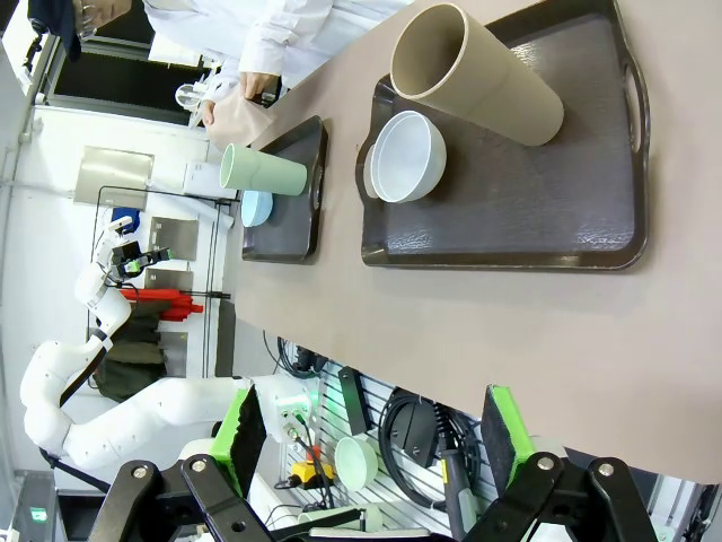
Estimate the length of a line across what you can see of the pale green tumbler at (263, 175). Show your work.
Real span: about 6.9 cm
Endpoints: (261, 190), (266, 154)
Apparent span = sqrt((266 - 261)^2 + (190 - 154)^2) = 36 px
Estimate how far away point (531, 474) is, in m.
0.086
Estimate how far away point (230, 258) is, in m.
4.170
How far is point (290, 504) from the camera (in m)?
1.031
